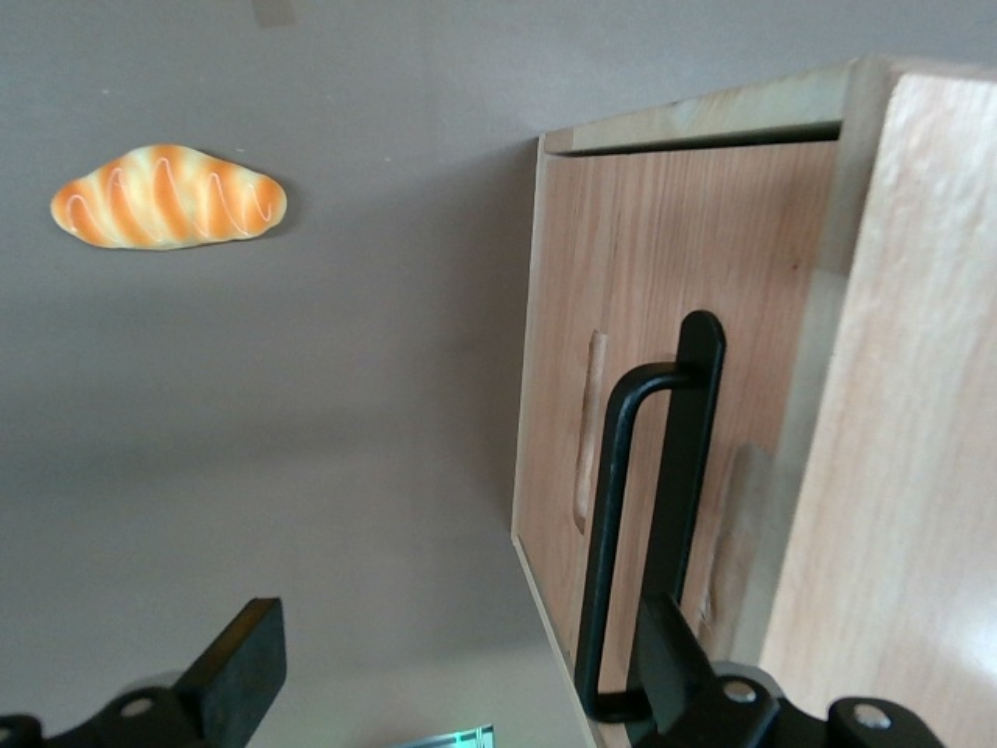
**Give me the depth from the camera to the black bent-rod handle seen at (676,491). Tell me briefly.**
Approximately 0.243m.

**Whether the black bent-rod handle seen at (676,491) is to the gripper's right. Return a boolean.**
true

